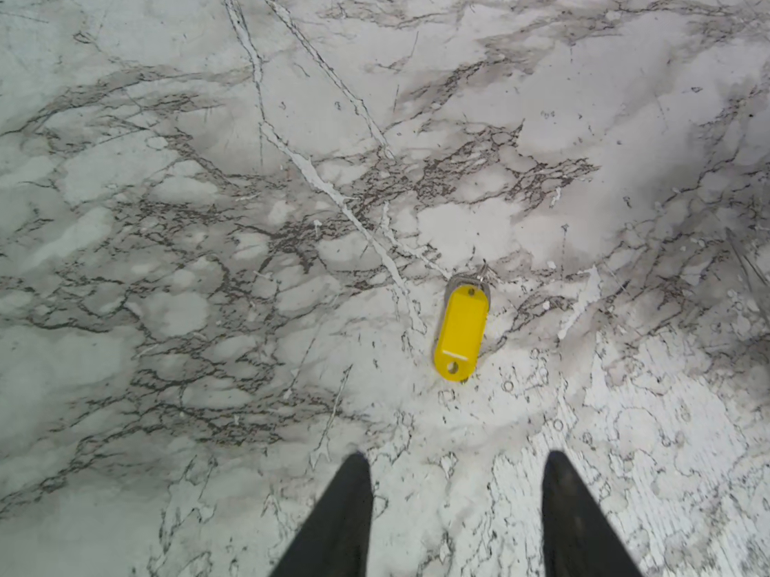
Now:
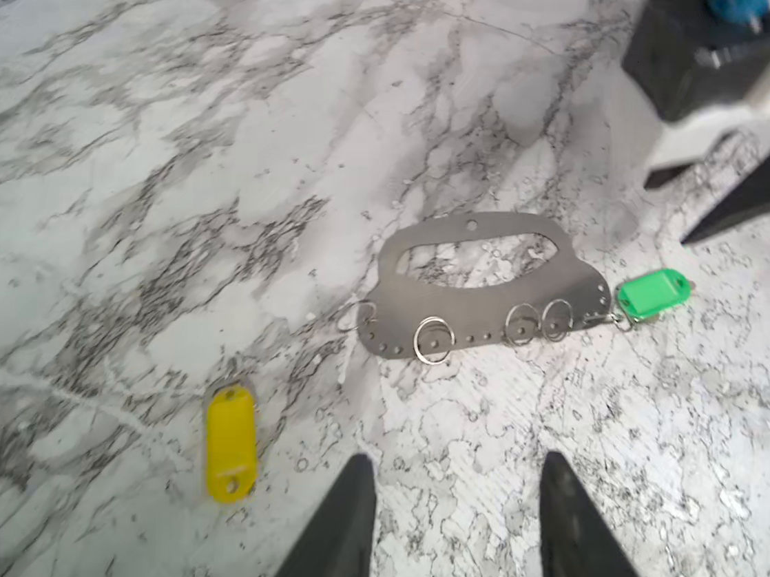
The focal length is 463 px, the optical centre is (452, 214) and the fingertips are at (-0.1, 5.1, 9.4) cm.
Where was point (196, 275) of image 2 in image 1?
[471, 175]
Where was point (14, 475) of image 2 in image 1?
[303, 257]
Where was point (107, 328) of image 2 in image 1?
[393, 180]
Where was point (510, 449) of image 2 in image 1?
[690, 492]
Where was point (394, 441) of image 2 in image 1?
[590, 417]
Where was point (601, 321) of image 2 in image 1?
out of view
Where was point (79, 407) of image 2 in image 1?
[358, 232]
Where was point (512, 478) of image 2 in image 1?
[683, 519]
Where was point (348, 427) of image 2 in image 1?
[554, 379]
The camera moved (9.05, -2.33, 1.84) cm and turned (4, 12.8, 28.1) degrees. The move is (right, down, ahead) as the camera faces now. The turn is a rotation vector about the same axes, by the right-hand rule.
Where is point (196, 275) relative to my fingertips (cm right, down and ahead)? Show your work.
In image 1: (471, 175)
Lens distortion: small
Corrected for the turn = (471, 175) rotated by (-4, -12.8, -28.1) degrees = (358, 227)
Shift in x = 358 - 196 = 162 px
Pixels from centre = 358 - 452 = -94 px
Depth = (focal length · move right - pixels from centre · move ahead) / shift = (463 · 9.05 - (-94) · 1.84) / 162 = (4190.15 - (-172.96)) / 162 = 4363.11 / 162 = 26.9 cm
Right of the camera ≈ -15.0 cm
Down from the camera ≈ 3.3 cm
Offset = (right, down, depth) - fingertips = (-15.0, 3.3, 26.9) - (-0.1, 5.1, 9.4) = (-14.9, -1.8, 17.5) cm
Between the fingers? no
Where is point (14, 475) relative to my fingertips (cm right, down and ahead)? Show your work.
In image 1: (303, 257)
Lens distortion: small
Corrected for the turn = (303, 257) rotated by (-4, -12.8, -28.1) degrees = (231, 394)
Shift in x = 231 - 14 = 217 px
Pixels from centre = 231 - 452 = -221 px
Depth = (focal length · move right - pixels from centre · move ahead) / shift = (463 · 9.05 - (-221) · 1.84) / 217 = (4190.15 - (-406.64)) / 217 = 4596.79 / 217 = 21.2 cm
Right of the camera ≈ -20.2 cm
Down from the camera ≈ 11.2 cm
Offset = (right, down, depth) - fingertips = (-20.2, 11.2, 21.2) - (-0.1, 5.1, 9.4) = (-20.1, 6.1, 11.8) cm
Between the fingers? no
